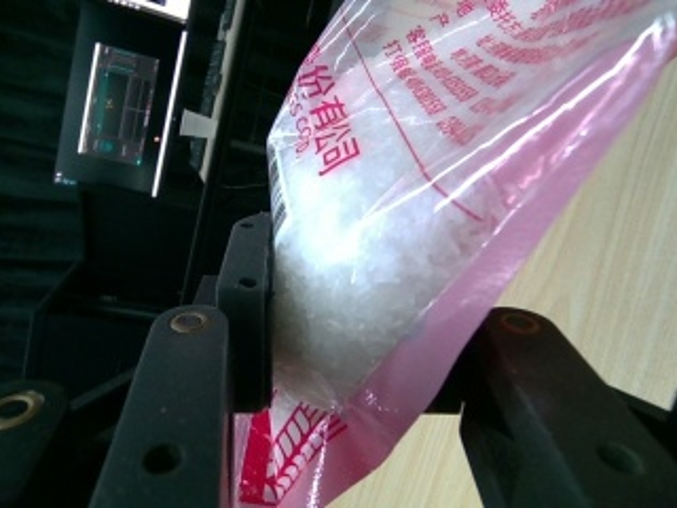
Input: Let me know the depth of pixel (498, 210). [centimeters] Roughly is fine. Reply in plain English.
Output: The depth of pixel (498, 210) is 7 cm.
Input: Distance, pixel (140, 109) to pixel (134, 155)? [centimeters] Roughly is fine. Reply in plain English.
Output: Taking depth into account, pixel (140, 109) and pixel (134, 155) are 16 cm apart.
Input: What is the true 3D distance from pixel (197, 246) to pixel (675, 386)? [centimeters] Roughly is fine. Reply in plain English.
Output: The 3D distance between pixel (197, 246) and pixel (675, 386) comes to 113 cm.
